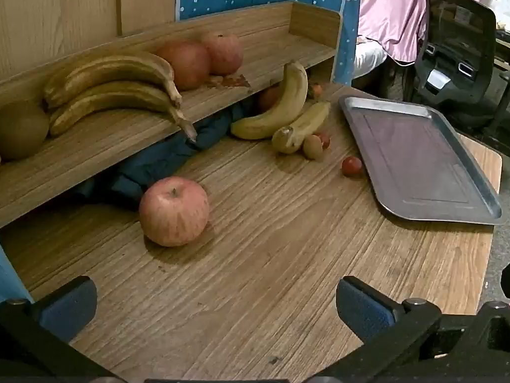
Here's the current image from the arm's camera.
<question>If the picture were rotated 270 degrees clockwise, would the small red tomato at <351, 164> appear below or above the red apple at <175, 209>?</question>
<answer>Above</answer>
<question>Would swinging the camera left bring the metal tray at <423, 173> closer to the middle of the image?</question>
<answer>No</answer>
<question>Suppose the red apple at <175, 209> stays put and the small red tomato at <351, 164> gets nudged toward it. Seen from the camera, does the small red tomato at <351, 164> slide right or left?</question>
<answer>Left</answer>
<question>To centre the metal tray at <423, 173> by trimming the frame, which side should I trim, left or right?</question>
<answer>Left</answer>
